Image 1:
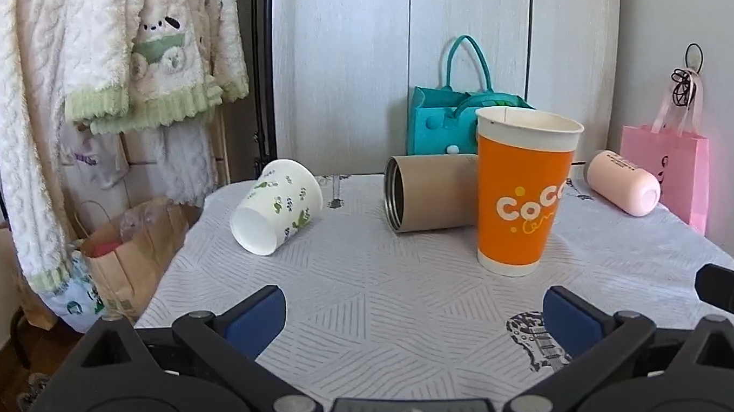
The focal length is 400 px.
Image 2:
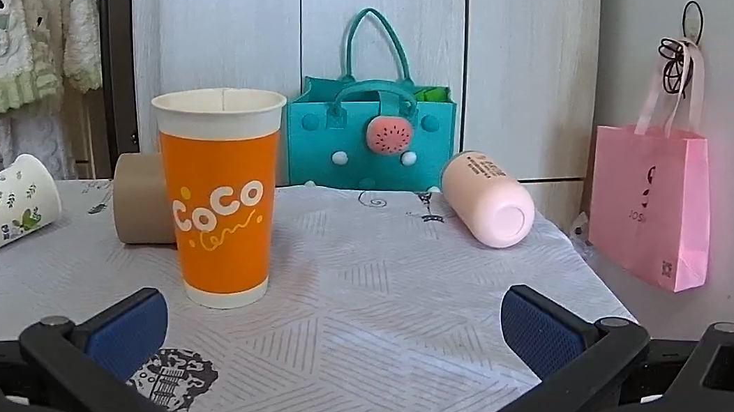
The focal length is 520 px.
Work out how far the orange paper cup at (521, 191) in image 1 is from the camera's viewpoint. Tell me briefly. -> 30.1 centimetres or so.
